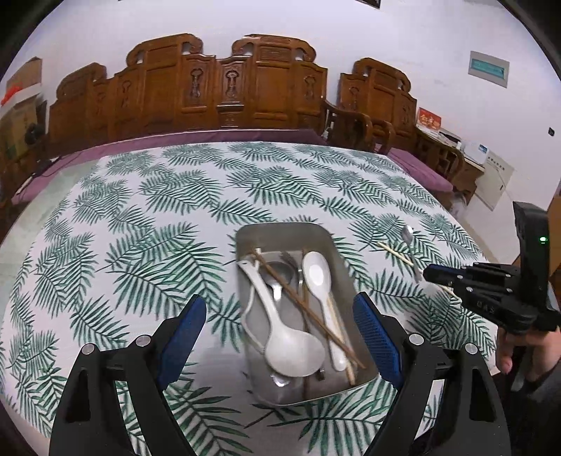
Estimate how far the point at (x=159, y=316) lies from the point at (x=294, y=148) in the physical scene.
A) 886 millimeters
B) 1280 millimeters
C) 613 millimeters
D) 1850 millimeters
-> C
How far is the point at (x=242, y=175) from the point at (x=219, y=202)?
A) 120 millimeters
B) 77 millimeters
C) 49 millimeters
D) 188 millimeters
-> A
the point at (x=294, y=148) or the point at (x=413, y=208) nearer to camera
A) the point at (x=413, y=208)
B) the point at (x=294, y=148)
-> A
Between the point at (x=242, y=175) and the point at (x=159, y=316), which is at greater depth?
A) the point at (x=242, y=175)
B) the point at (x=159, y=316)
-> A
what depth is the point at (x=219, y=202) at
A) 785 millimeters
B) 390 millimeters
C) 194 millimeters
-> B
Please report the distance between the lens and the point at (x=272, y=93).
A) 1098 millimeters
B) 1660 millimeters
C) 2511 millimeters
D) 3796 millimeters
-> A
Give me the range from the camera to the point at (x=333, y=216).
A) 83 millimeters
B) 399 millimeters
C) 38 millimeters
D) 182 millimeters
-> B
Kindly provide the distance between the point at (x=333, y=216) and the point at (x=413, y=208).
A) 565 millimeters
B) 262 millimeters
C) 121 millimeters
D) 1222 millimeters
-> B
